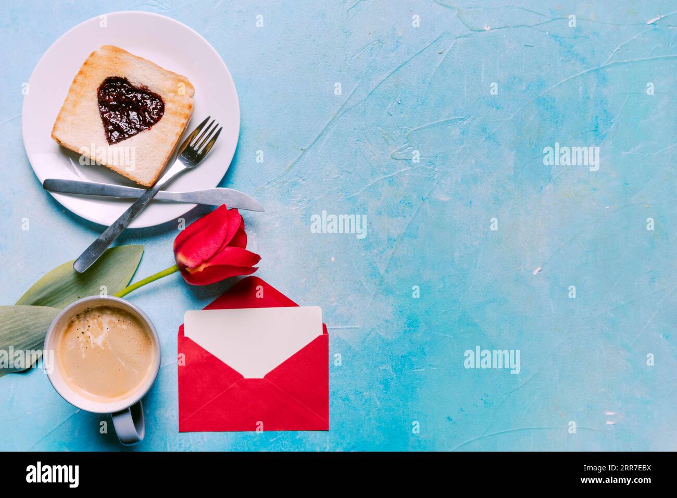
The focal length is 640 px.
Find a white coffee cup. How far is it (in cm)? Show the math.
Location: (117, 407)
Edges: (75, 301), (135, 442)
Apparent size = √((135 − 75)² + (442 − 301)²) = 153 px
Actual size ≈ 13.4 cm
Distance from the camera = focal length × actual size ÷ apparent size = 640 × 13.4 ÷ 153 = 56.1 cm
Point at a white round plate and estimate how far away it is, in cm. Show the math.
Location: (151, 48)
Edges: (26, 152), (227, 69)
Apparent size = √((227 − 26)² + (152 − 69)²) = 217 px
Actual size ≈ 20.2 cm
Distance from the camera = focal length × actual size ÷ apparent size = 640 × 20.2 ÷ 217 = 59.6 cm
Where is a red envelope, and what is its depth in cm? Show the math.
Location: (254, 396)
Edges: (179, 376), (328, 381)
Apparent size = √((328 − 179)² + (381 − 376)²) = 149 px
Actual size ≈ 14.3 cm
Distance from the camera = focal length × actual size ÷ apparent size = 640 × 14.3 ÷ 149 = 61.4 cm
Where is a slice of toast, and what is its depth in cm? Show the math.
Location: (146, 139)
Edges: (63, 104), (187, 124)
Apparent size = √((187 − 63)² + (124 − 104)²) = 126 px
Actual size ≈ 11.6 cm
Distance from the camera = focal length × actual size ÷ apparent size = 640 × 11.6 ÷ 126 = 58.9 cm
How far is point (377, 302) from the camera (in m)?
0.622
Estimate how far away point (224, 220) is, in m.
0.570
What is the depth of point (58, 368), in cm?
56.1
